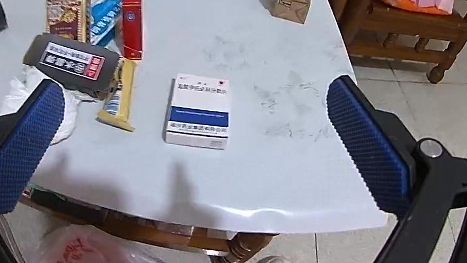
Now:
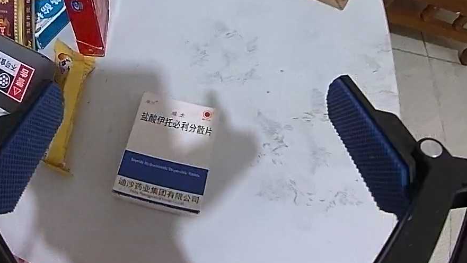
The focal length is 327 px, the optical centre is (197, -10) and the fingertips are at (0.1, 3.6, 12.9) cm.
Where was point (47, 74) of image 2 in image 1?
[114, 62]
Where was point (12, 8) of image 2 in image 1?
[77, 24]
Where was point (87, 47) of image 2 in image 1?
[130, 52]
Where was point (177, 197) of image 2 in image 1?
[212, 129]
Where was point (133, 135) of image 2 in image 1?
[175, 97]
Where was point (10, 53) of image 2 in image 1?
[83, 50]
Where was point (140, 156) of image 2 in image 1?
[182, 108]
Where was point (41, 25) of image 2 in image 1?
[94, 39]
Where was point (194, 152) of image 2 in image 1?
[217, 104]
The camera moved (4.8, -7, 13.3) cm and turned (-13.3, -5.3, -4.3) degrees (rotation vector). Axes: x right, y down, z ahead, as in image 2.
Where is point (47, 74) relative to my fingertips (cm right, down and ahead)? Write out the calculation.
Same point in image 1: (114, 62)
Lens distortion: too large to triangulate
Depth ≈ 20.7 cm
Right of the camera ≈ -10.5 cm
Down from the camera ≈ 5.9 cm
Offset = (right, down, depth) - fingertips = (-10.5, 5.9, 20.7) - (0.1, 3.6, 12.9) = (-10.6, 2.3, 7.8) cm
Between the fingers? no
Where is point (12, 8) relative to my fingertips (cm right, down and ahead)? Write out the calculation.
Same point in image 1: (77, 24)
Lens distortion: too large to triangulate
Depth ≈ 24.2 cm
Right of the camera ≈ -15.5 cm
Down from the camera ≈ 1.5 cm
Offset = (right, down, depth) - fingertips = (-15.5, 1.5, 24.2) - (0.1, 3.6, 12.9) = (-15.6, -2.1, 11.3) cm
Between the fingers? no
